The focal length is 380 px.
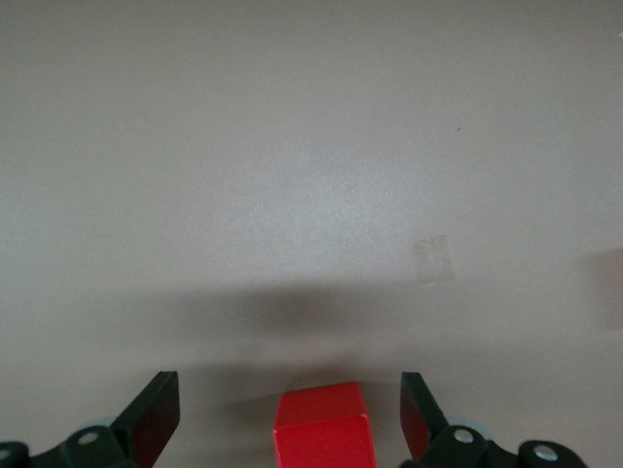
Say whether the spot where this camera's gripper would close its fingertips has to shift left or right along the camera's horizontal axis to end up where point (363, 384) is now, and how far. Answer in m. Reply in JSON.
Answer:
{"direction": "right", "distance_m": 0.042}

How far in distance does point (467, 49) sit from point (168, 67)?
0.197m

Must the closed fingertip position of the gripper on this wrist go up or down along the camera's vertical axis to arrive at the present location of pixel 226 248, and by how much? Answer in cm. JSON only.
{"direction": "up", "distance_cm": 5.6}

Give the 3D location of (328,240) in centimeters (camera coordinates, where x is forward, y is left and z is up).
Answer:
(24.2, -0.9, -0.1)

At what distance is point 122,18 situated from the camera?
0.244 m

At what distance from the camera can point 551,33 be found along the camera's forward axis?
0.818 ft

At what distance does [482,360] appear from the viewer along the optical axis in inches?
9.48

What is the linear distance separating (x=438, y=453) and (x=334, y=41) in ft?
0.783

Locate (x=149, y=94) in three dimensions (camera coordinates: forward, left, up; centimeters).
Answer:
(24.3, 10.7, 9.3)

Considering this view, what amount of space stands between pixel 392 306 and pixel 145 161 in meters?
0.184

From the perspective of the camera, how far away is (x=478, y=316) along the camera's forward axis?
0.242 metres

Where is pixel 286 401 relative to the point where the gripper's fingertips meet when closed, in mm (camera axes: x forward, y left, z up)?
(61, 6, -35)

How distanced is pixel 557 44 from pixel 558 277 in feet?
0.507

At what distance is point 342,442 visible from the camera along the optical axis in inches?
7.61

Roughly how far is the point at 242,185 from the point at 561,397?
0.246 meters

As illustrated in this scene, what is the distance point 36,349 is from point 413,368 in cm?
23.9

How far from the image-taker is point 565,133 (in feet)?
0.810

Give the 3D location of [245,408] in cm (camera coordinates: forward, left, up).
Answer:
(23.7, 4.3, -10.7)

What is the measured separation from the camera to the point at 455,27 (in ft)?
0.815

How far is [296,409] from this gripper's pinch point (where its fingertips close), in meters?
0.060

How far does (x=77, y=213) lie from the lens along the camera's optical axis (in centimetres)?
24.0

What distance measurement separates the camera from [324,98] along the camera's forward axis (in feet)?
0.804
